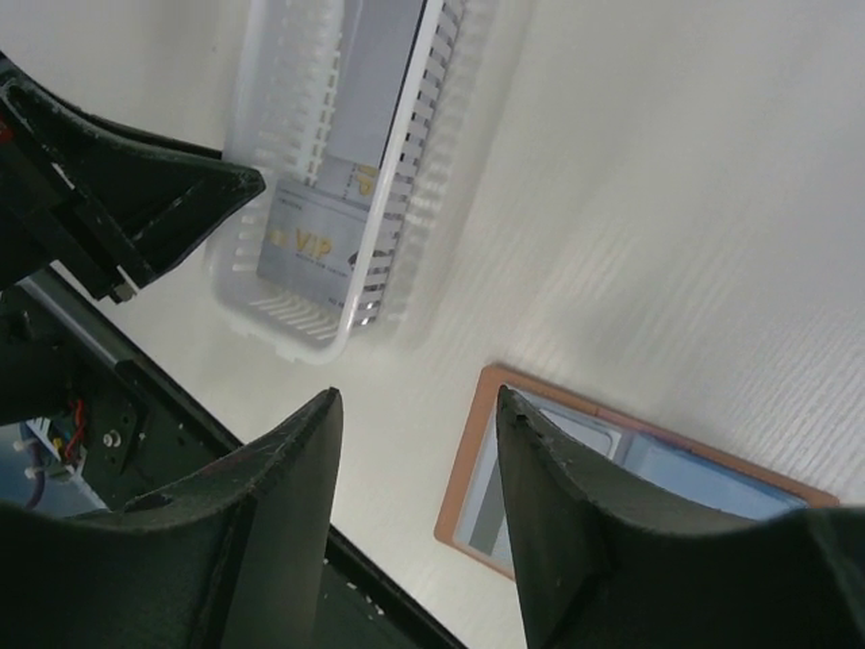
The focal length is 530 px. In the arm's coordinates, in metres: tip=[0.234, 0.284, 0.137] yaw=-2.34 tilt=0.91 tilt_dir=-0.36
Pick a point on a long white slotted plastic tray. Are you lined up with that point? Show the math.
Long white slotted plastic tray: pixel (287, 95)
Going straight down, the gripper lands at: (537, 357)
Error right in the image: about -0.136 m
Error up in the image: about 0.139 m
Image right, in the arm's axes = (cos(yaw), sin(yaw)) = (cos(-2.34), sin(-2.34)) = (-0.696, -0.718)
Image up, in the arm's axes = (-sin(yaw), cos(yaw)) = (0.718, -0.696)
Move = error right * image right + error up * image up = -0.136 * (-0.696, -0.718) + 0.139 * (0.718, -0.696) = (0.194, 0.001) m
Target = tip + move = (0.234, 0.284) + (0.194, 0.001) = (0.428, 0.285) m
Length of the move = sqrt(0.194^2 + 0.001^2) = 0.194 m
Lined up (within 0.02 m)? 0.194 >= 0.02, so no
